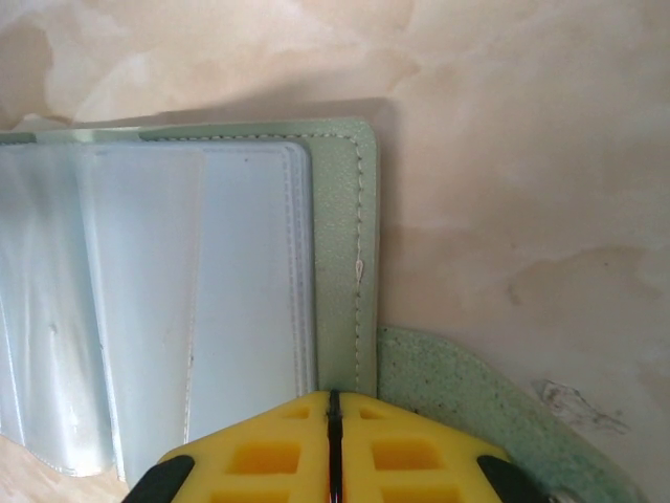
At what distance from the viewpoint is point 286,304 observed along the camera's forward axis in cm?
8.4

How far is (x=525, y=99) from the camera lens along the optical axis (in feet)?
0.22

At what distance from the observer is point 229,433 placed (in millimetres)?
71

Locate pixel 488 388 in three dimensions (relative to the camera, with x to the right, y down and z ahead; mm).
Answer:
(29, 25, 78)

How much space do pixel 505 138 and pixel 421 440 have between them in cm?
5.4

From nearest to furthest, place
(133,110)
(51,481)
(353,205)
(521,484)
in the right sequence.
(521,484)
(353,205)
(133,110)
(51,481)

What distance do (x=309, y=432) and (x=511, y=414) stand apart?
0.123ft

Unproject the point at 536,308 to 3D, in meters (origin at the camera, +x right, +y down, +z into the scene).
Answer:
(0.036, 0.010, 0.074)

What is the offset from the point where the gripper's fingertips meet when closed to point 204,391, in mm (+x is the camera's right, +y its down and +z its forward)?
(-32, -3, 4)

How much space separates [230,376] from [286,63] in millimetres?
69

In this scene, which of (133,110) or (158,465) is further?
(133,110)

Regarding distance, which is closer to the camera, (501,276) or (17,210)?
(501,276)

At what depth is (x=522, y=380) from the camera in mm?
78

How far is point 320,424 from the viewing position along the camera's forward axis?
74 mm

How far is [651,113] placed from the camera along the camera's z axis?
0.06 m

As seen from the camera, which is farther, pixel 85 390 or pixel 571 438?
pixel 85 390

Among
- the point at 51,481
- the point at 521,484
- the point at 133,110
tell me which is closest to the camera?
the point at 521,484

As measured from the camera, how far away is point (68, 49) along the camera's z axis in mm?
106

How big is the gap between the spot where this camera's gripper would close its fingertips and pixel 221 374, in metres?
0.03

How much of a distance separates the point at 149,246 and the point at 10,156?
4.8cm

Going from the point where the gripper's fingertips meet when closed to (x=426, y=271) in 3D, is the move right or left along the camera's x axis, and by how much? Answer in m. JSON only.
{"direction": "right", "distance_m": 0.017}

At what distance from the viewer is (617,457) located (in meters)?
0.07

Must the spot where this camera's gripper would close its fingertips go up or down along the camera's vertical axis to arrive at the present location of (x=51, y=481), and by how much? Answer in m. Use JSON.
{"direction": "down", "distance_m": 0.051}

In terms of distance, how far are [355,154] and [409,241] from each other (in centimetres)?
2.0

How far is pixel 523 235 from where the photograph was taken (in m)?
0.07

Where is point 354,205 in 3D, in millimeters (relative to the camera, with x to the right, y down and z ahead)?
(4, -10, 79)
